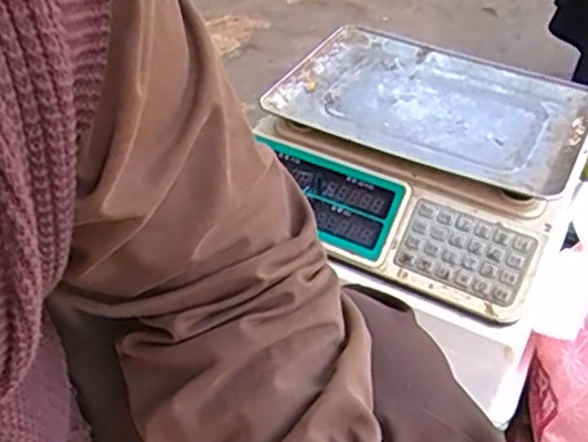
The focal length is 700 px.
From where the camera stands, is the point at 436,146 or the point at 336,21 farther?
the point at 336,21

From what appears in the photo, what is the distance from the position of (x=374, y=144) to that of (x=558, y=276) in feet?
0.871

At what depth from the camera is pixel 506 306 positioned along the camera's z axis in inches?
25.79

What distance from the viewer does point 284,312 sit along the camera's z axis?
0.325 metres

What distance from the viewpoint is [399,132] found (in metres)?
0.763

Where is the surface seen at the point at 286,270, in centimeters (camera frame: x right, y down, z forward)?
(-0.4, 2.4, 33.1)

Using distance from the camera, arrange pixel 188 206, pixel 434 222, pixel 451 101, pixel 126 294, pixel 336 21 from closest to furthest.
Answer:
pixel 188 206, pixel 126 294, pixel 434 222, pixel 451 101, pixel 336 21

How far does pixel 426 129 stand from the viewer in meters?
0.771

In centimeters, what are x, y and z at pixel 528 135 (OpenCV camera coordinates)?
(25.1, -9.1, 75.2)

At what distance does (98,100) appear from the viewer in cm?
23.9

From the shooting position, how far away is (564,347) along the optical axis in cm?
75.5

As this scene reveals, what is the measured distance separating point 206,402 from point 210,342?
0.087 feet

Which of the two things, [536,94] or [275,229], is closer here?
[275,229]

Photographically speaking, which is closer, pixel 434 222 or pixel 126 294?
pixel 126 294

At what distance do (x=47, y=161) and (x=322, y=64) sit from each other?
2.132 feet

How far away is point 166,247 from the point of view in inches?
11.77

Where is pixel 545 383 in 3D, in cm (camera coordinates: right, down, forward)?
(29.4, 19.1, 81.6)

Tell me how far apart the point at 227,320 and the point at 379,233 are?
0.404 metres

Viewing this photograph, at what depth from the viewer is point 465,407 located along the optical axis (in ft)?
1.341

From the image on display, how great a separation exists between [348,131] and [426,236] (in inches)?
5.57

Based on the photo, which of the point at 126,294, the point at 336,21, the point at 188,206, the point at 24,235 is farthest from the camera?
the point at 336,21

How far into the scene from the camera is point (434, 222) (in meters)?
0.691

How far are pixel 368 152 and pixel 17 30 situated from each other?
548 mm
